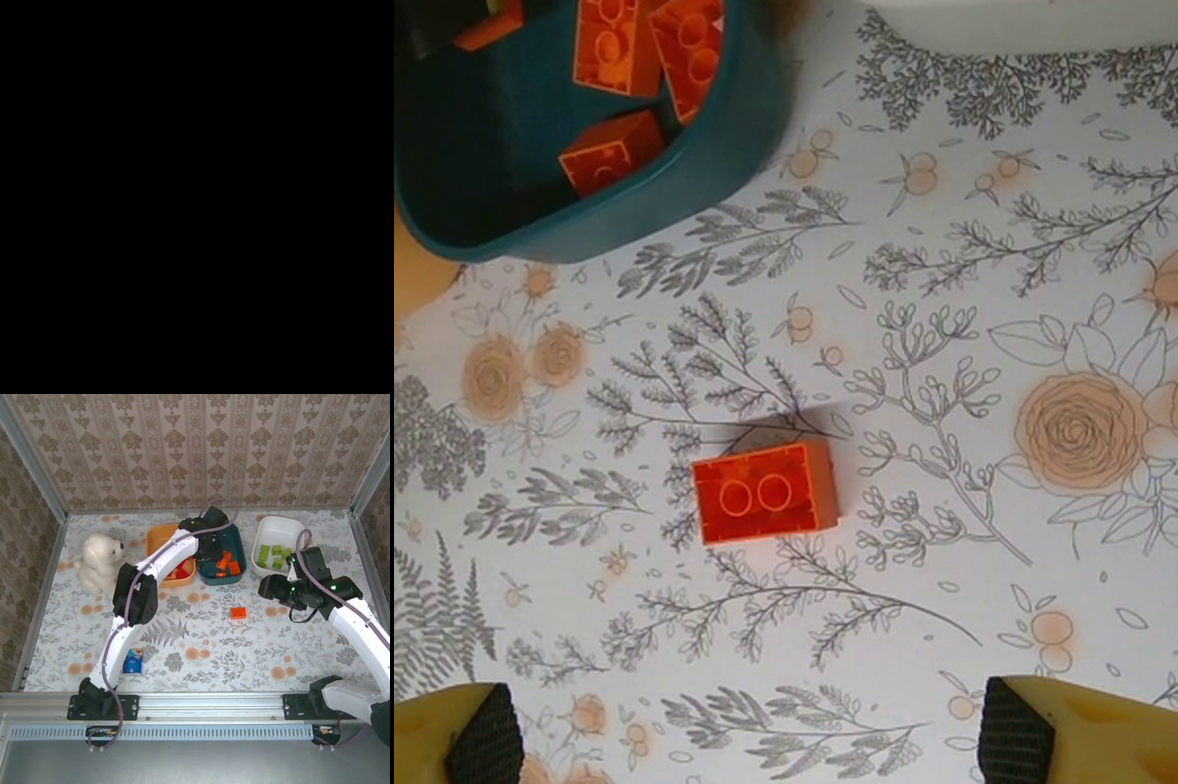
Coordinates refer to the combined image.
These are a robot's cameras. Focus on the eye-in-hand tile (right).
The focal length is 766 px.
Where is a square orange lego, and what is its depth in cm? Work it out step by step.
Position in the image: (766, 493)
Endpoints: (698, 505), (833, 483)
Size in the image = √((833 − 698)² + (505 − 483)²) = 137 px
Real size ≈ 5.2 cm
Distance = focal length × real size ÷ size in the image = 766 × 5.2 ÷ 137 = 29.1 cm
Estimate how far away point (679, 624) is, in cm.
31.6
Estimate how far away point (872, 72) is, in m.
0.28
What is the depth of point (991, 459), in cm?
26.1
